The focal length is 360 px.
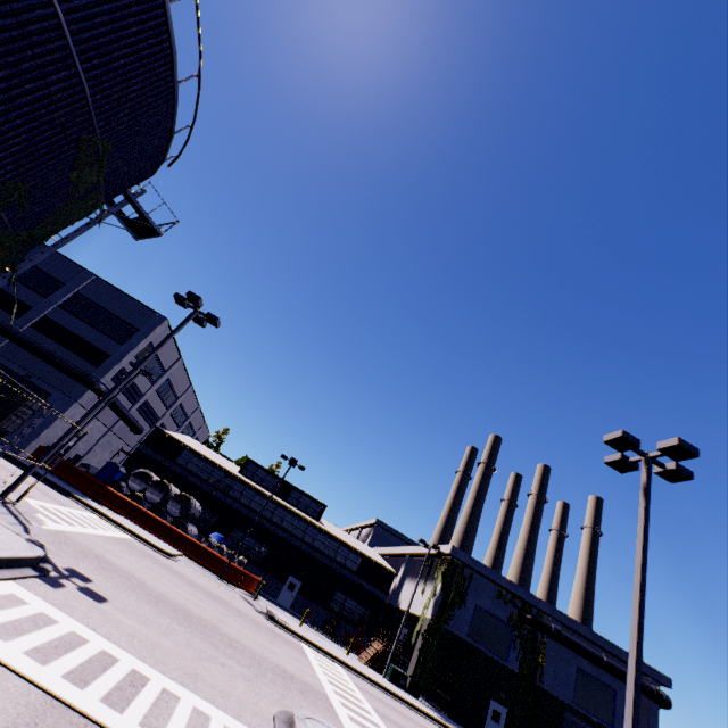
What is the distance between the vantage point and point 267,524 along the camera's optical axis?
37531mm

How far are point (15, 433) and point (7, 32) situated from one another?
30339 millimetres

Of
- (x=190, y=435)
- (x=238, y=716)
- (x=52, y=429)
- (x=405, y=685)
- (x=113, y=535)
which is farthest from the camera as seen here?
(x=190, y=435)

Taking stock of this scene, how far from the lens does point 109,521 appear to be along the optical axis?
2286 cm

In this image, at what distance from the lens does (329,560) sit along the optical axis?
1479 inches

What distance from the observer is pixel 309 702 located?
1177 cm

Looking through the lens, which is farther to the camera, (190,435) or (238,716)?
(190,435)

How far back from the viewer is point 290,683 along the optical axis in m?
12.6

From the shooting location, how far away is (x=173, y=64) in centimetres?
1080

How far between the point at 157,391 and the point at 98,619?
37.1 metres

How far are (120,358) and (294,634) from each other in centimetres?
2580

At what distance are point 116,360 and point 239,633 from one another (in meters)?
25.8

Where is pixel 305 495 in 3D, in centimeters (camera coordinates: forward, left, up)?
(4259, 685, -1537)

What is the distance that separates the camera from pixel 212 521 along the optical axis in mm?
36531

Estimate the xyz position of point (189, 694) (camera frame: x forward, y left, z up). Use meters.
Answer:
(7.49, 3.59, -6.80)

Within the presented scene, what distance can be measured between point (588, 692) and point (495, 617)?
950 centimetres

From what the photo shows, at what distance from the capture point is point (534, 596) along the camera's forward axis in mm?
31297

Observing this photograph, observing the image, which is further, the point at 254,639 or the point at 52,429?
the point at 52,429

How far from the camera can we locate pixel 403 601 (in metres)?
36.4

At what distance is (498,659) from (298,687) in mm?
24881

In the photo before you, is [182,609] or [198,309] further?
[198,309]

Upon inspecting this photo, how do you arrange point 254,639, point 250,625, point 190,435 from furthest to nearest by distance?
point 190,435 > point 250,625 > point 254,639

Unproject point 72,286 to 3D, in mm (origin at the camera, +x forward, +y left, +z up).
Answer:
(33500, 26852, 7171)
